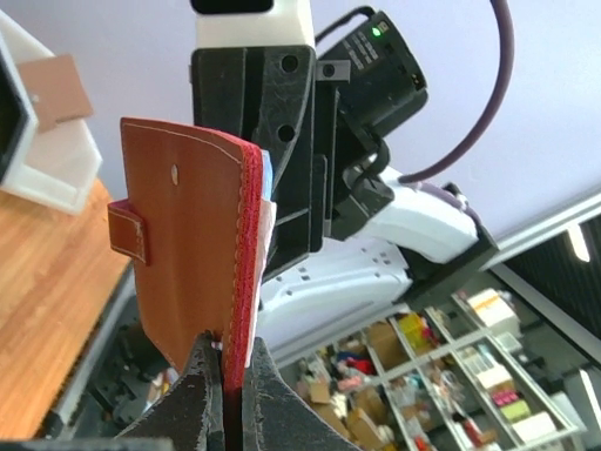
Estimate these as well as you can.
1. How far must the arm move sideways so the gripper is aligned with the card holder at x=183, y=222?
1.4 centimetres to the left
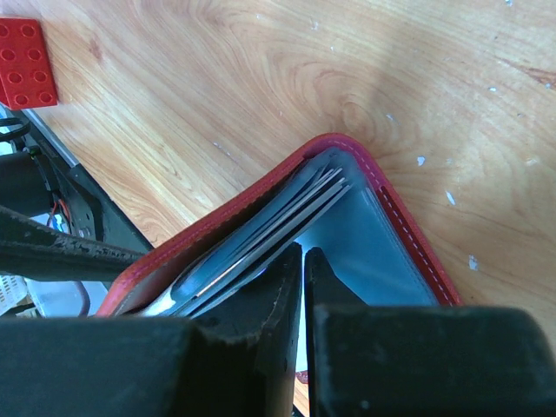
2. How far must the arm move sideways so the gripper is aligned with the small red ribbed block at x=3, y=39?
22.1 centimetres to the left
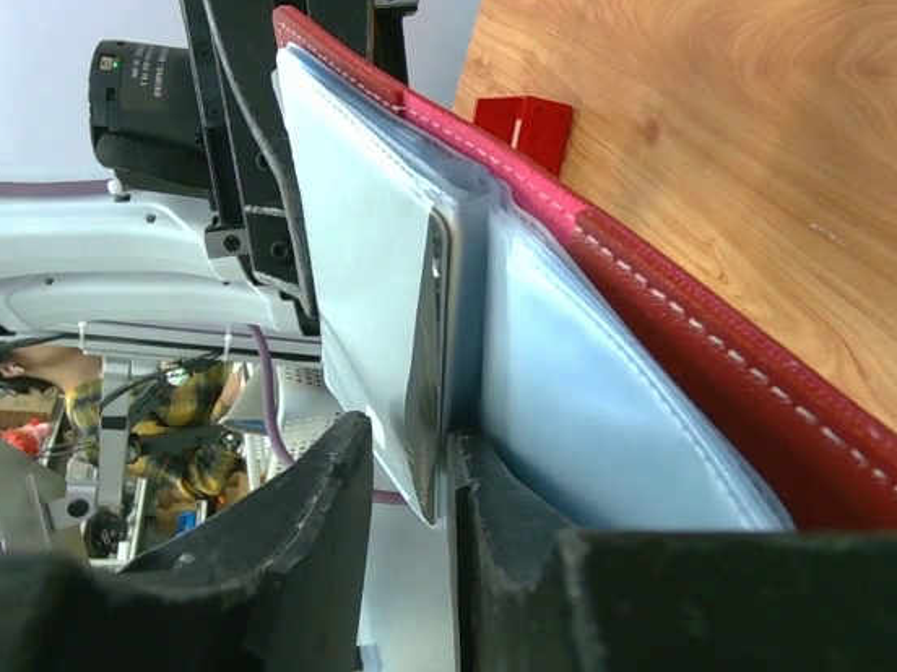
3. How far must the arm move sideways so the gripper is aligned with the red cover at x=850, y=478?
5.1 centimetres to the right
